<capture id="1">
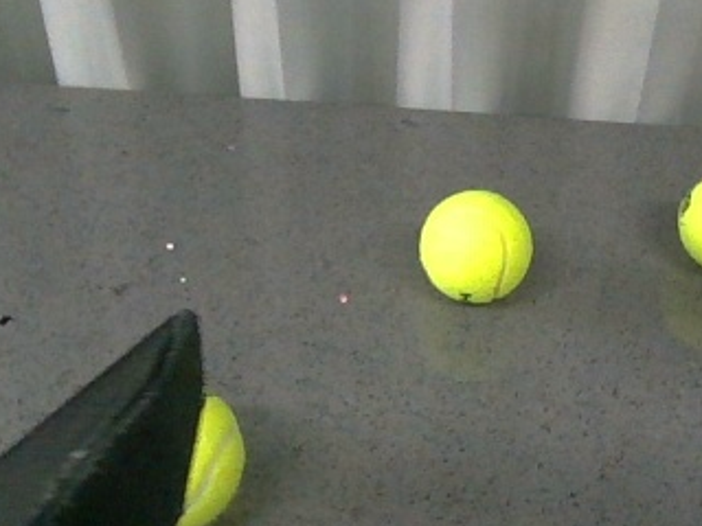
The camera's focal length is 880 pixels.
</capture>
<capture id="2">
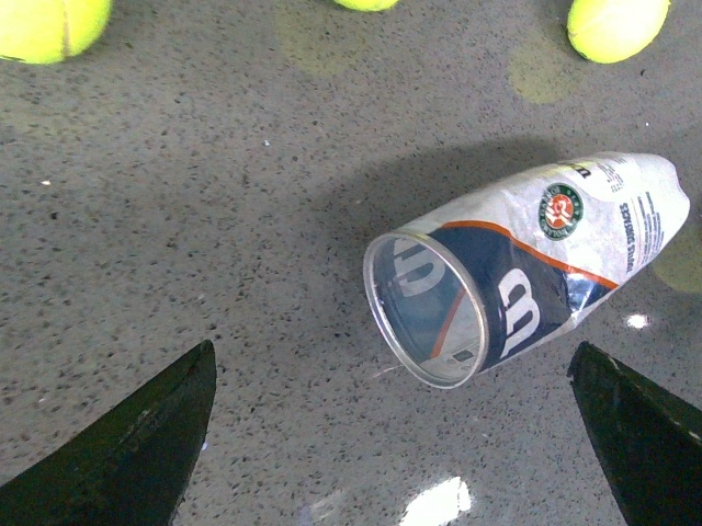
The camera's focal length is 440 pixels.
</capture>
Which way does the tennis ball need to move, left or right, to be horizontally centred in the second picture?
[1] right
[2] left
2
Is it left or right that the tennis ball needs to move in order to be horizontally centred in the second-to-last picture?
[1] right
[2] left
2
